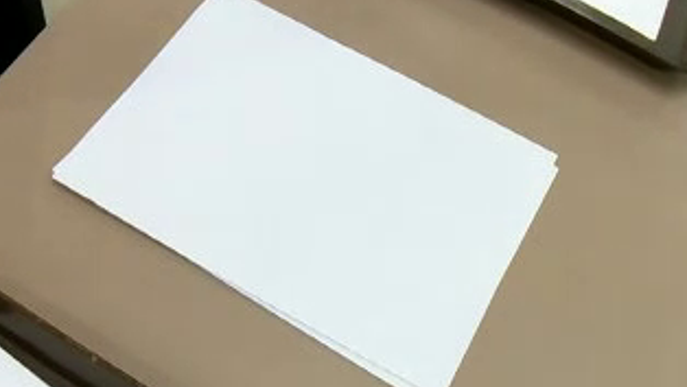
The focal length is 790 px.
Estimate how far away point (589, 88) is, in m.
0.601
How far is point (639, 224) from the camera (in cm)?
55.3
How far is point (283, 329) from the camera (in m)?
0.492
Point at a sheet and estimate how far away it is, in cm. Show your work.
Position in the image: (342, 193)
Opposite edges: (132, 86), (498, 283)
Size in the image = √((498 − 132)² + (283 − 86)²) = 416 px
True size ≈ 29.4 cm
Distance = focal length × true size ÷ size in the image = 790 × 29.4 ÷ 416 = 55.8 cm
